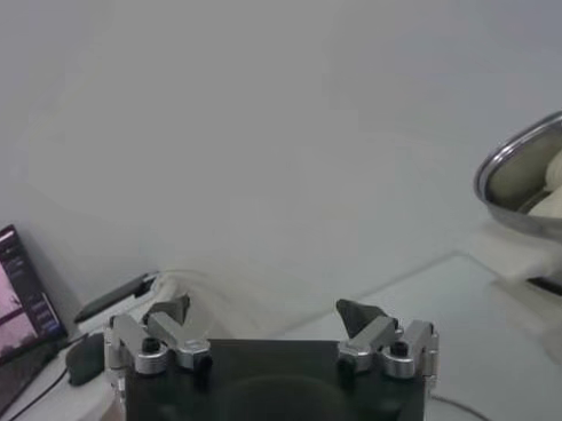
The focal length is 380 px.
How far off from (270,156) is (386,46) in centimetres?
25.4

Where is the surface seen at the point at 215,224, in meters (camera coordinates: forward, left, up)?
(0.697, 0.123, -0.027)

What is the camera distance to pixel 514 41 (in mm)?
604

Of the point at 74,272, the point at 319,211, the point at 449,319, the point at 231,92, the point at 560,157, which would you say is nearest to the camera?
the point at 560,157

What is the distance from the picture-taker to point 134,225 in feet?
2.306

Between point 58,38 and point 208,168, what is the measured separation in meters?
0.343

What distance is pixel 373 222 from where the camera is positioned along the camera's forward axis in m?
0.689

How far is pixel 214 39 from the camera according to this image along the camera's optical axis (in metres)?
0.615

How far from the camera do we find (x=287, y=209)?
68.7 centimetres

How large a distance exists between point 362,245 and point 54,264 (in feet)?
2.011

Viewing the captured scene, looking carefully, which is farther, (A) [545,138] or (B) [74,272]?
(B) [74,272]

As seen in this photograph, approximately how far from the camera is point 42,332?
71.2cm

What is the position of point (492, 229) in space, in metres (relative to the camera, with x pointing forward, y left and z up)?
(0.350, -0.188, -0.017)

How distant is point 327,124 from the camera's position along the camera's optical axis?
2.121ft

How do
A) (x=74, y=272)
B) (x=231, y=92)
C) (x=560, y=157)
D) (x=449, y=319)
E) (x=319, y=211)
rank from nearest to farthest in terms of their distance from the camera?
1. (x=560, y=157)
2. (x=449, y=319)
3. (x=231, y=92)
4. (x=319, y=211)
5. (x=74, y=272)

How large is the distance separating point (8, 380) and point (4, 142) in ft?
1.435

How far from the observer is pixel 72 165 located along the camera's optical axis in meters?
0.676

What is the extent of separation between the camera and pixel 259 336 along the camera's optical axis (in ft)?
2.481

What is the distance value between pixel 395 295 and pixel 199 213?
1.247 feet

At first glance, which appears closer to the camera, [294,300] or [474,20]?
[474,20]

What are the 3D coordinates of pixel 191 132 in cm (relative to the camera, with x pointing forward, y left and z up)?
(65.5, 15.8, 13.8)

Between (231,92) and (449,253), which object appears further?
(449,253)

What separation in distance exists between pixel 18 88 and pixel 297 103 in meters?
0.504
